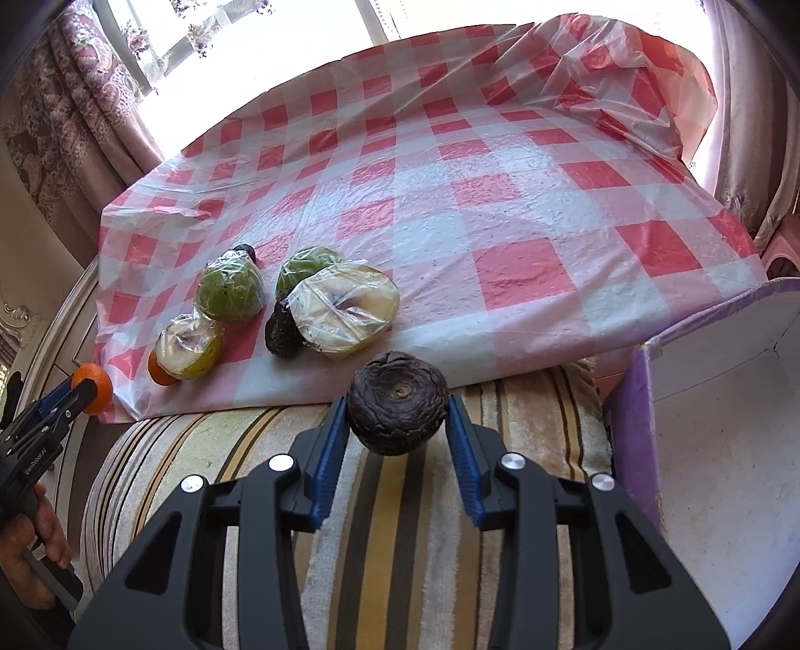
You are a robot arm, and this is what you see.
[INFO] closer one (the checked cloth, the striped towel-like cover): the striped towel-like cover
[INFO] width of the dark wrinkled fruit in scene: 41 millimeters
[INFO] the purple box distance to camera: 113 millimeters
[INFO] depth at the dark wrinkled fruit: 112 millimeters
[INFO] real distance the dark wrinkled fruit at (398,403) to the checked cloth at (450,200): 203 millimeters
